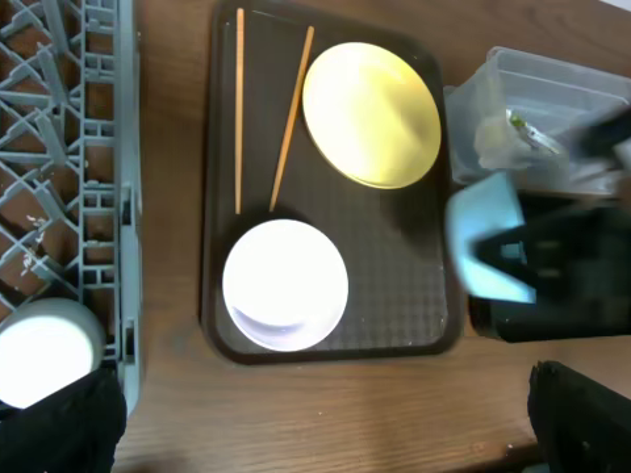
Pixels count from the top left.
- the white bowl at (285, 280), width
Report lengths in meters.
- 0.120m
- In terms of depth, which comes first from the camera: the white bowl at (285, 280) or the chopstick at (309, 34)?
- The white bowl
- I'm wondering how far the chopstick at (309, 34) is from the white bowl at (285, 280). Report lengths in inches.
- 11.7in
